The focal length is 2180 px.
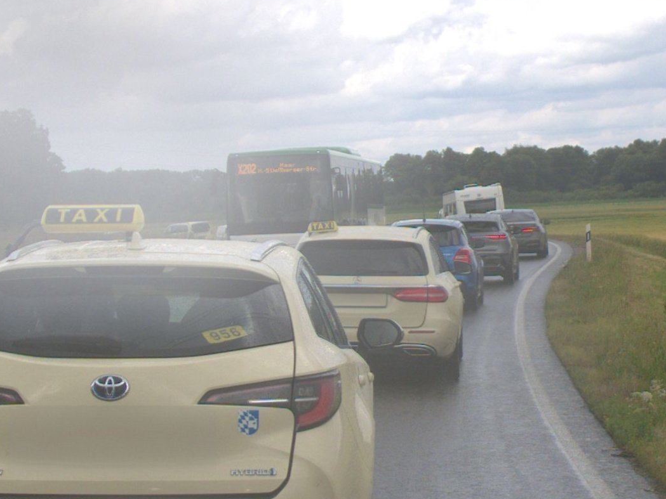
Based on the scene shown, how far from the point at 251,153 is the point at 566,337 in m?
24.2

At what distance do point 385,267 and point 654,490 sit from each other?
25.0 feet

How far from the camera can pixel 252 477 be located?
716cm

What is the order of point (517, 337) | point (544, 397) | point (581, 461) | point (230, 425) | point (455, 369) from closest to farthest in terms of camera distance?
point (230, 425) → point (581, 461) → point (544, 397) → point (455, 369) → point (517, 337)

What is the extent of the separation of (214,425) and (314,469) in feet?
1.22

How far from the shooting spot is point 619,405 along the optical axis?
17.3 meters

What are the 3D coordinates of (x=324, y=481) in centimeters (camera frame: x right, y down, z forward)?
(-3, 76, 719)

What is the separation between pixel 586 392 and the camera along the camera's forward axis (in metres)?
19.2

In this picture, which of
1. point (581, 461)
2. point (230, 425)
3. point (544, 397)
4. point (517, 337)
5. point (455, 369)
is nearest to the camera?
point (230, 425)

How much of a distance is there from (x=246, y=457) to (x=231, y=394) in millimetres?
212

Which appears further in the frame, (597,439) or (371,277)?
(371,277)

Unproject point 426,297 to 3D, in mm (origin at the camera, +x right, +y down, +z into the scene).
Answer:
(850, 428, 19647)

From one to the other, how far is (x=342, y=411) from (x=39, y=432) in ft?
3.36

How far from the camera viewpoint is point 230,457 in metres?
7.16

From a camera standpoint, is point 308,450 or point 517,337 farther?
point 517,337

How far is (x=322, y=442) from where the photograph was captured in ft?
23.5

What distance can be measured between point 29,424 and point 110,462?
0.29 metres

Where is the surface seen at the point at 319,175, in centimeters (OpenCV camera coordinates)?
(-33, -174, 5107)

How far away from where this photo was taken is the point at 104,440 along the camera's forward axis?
7.22 m

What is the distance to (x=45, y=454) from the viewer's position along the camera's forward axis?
23.5 feet

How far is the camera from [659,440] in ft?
47.1

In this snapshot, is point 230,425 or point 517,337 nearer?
point 230,425

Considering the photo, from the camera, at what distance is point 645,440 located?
1446cm
